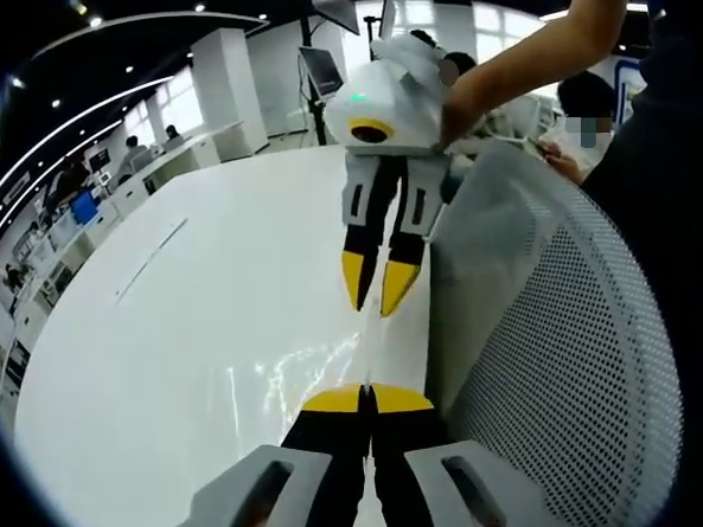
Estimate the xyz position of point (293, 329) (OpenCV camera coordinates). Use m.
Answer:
(-0.065, 0.073, 0.266)

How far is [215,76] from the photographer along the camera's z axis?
301.8 cm

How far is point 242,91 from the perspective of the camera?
3.439 meters

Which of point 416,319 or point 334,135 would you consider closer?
point 334,135

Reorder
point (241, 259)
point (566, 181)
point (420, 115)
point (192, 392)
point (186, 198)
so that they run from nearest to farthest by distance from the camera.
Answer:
point (420, 115)
point (566, 181)
point (192, 392)
point (241, 259)
point (186, 198)

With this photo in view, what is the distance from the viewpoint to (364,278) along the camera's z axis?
205 mm

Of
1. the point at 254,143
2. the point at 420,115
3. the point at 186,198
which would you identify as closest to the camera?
the point at 420,115

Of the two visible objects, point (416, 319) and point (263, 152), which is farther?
point (263, 152)

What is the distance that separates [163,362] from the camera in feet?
0.798

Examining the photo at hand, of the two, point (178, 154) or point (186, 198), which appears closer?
point (186, 198)

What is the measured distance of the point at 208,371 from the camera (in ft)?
0.766

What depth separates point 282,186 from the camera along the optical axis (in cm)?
56.9

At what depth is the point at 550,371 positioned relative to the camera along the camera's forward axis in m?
0.122

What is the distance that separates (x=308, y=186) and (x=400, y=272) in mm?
420

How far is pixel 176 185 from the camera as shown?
875 millimetres

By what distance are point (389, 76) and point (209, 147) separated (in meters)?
3.575

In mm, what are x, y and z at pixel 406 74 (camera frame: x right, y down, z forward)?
(31, -112, 114)

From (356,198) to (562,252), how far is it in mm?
174

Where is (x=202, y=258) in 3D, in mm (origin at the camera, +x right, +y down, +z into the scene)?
(-272, -10, 400)

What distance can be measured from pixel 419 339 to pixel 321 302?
11.9 centimetres

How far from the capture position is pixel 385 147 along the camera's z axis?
0.167 meters

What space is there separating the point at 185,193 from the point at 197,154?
255.3 cm

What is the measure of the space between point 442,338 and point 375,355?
0.078m
